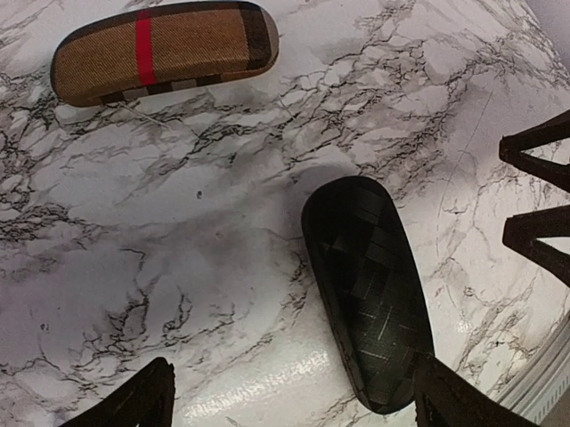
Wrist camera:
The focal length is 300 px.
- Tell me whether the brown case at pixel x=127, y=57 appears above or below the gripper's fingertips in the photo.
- The brown case at pixel x=127, y=57 appears above the gripper's fingertips in the photo.
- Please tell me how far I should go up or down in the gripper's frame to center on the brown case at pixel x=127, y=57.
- The gripper should go 4.5 inches up.
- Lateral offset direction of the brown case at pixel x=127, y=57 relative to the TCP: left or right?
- Left, that's it.
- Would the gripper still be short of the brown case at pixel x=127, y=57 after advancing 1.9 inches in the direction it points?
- Yes.
